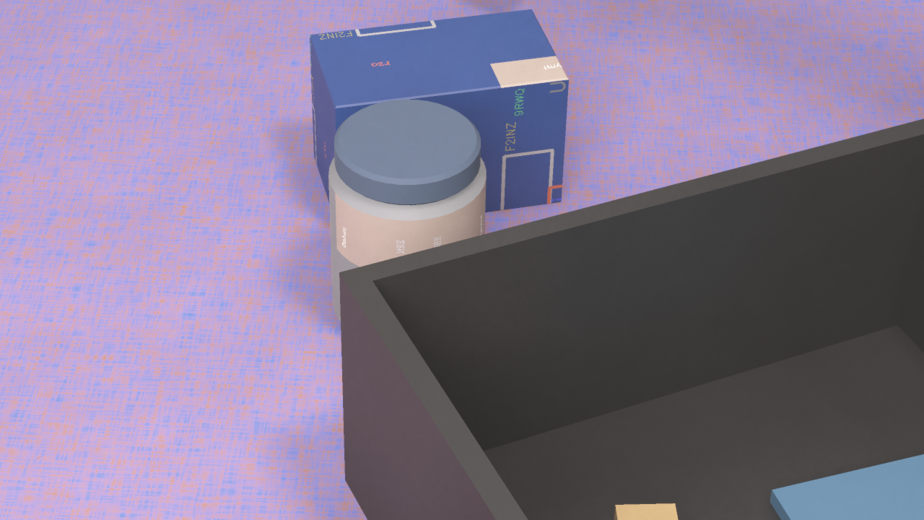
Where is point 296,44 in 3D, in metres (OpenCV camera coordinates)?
(-0.099, -0.129, 1.157)

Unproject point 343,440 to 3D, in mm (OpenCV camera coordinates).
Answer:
(-55, 83, 891)

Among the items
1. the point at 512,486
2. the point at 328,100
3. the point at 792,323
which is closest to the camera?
the point at 512,486

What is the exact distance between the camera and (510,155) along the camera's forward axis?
1.009 m

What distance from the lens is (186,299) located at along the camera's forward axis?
969 millimetres

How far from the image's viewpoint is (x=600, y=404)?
89.8 cm

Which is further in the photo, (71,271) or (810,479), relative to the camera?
(71,271)

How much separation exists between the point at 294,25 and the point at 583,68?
17.9 centimetres

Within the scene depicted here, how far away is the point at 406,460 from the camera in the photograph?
0.774m

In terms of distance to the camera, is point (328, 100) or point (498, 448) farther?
point (328, 100)

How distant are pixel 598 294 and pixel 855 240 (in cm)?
13.7

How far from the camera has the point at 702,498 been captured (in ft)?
2.826

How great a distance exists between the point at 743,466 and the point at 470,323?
0.149 meters

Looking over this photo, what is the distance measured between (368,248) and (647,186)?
21.1 cm

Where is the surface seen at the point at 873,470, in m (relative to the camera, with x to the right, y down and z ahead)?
(0.185, 0.094, 0.867)

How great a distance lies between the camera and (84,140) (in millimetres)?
1075

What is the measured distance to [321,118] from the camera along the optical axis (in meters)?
1.016

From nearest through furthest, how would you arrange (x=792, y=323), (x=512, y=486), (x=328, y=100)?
(x=512, y=486) < (x=792, y=323) < (x=328, y=100)

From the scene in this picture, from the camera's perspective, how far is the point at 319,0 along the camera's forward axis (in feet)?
3.927

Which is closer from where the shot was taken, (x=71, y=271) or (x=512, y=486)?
(x=512, y=486)

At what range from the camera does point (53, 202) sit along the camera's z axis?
1030 millimetres

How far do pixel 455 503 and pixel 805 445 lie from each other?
22.8cm

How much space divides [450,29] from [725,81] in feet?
0.641
